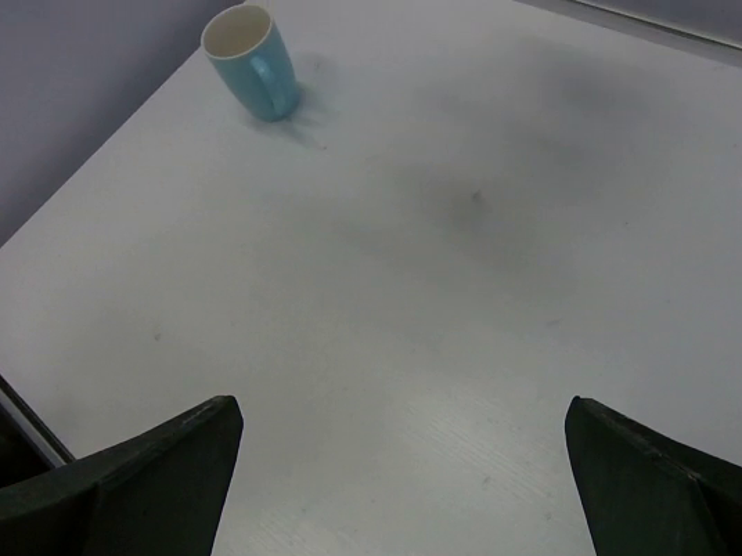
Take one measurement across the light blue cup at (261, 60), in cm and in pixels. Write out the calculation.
Physical size ≈ 7.4 cm
Edges: (224, 79), (286, 48)
Size in pixels = √((286 - 224)² + (79 - 48)²) = 69 px
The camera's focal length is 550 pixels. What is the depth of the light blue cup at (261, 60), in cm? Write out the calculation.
Depth = focal length × physical size / size in pixels = 550 × 7.4 / 69 = 59.0 cm
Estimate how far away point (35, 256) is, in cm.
65.2
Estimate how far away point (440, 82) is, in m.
0.616
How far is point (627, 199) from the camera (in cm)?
50.1
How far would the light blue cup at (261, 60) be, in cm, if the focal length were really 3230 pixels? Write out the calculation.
Depth = focal length × physical size / size in pixels = 3230 × 7.4 / 69 = 346.4 cm
